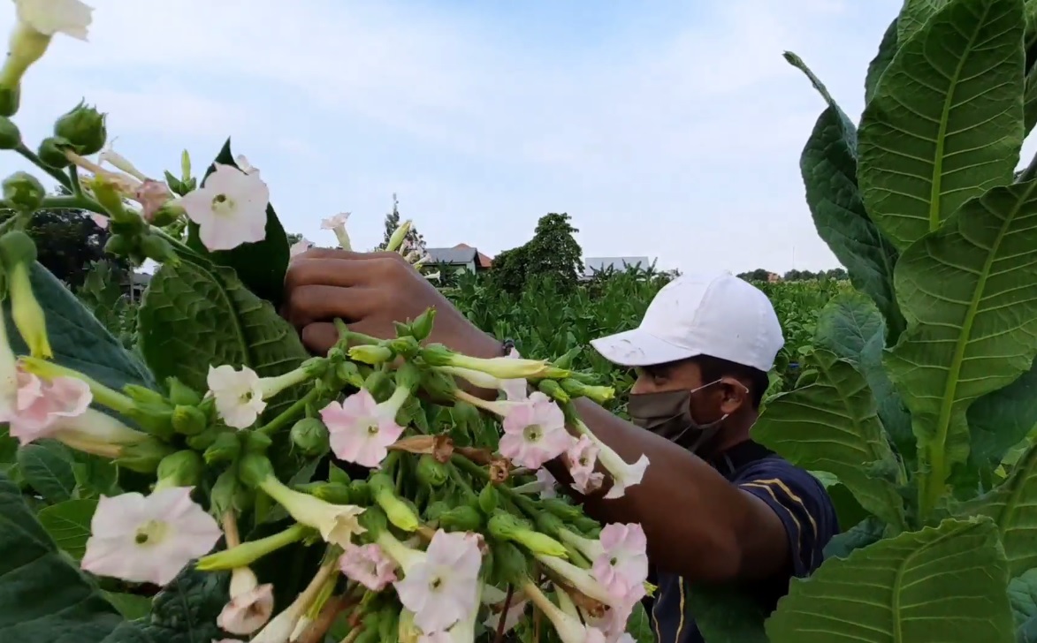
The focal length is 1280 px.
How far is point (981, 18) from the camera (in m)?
0.727
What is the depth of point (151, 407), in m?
0.696
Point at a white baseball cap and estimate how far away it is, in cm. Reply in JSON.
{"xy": [701, 324], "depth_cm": 175.9}
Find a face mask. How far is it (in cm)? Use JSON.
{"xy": [673, 418], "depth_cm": 165.9}
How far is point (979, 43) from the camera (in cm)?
73.5
